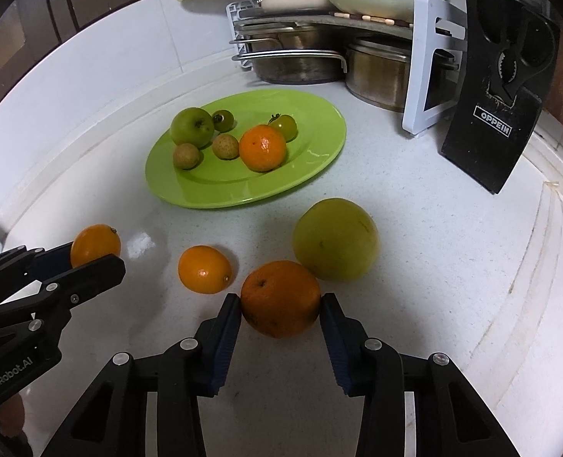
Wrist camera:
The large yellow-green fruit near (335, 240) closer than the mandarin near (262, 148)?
Yes
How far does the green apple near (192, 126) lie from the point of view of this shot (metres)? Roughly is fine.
Roughly 0.22 m
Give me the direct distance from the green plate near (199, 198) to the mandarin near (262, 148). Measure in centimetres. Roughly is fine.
Roughly 7 cm
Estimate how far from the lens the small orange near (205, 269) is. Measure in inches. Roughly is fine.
Roughly 5 in
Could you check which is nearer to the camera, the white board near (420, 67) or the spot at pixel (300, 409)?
The spot at pixel (300, 409)
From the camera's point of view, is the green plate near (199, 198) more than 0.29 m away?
No
